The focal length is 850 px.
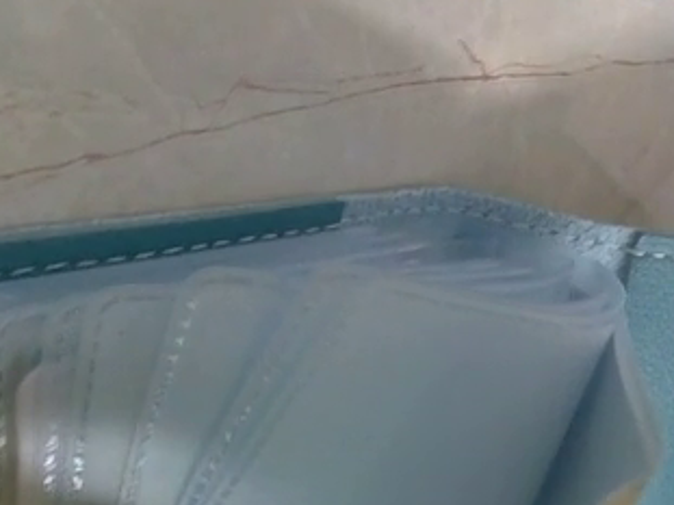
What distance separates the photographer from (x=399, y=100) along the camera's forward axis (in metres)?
0.104

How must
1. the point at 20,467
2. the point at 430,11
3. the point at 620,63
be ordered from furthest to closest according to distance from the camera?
the point at 620,63
the point at 430,11
the point at 20,467

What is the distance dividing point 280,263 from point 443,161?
35 mm

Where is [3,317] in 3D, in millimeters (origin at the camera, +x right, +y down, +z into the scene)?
(-30, 6, 76)

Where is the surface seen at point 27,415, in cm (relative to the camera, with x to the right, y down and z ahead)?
(-2.9, 1.5, 7.9)

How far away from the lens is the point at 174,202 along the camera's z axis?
0.089 m

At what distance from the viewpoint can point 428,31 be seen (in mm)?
102

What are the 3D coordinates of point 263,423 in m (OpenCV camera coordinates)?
(-0.008, 0.018, 0.087)

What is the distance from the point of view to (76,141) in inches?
3.13

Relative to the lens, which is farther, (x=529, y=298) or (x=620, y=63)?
(x=620, y=63)

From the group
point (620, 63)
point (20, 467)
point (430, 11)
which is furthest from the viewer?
point (620, 63)

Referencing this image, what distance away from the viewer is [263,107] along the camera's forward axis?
91mm

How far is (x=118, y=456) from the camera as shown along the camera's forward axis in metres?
0.084

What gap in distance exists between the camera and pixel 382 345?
89mm

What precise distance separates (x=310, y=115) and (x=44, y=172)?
0.030 m

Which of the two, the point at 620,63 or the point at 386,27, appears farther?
the point at 620,63

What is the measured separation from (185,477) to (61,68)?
42mm

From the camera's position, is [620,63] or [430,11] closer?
[430,11]

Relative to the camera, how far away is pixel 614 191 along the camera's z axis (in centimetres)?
14.4

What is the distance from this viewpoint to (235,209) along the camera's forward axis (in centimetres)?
9.4

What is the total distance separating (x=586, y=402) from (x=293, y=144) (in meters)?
0.046

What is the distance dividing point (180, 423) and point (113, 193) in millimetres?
24

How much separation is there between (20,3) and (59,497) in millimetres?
46
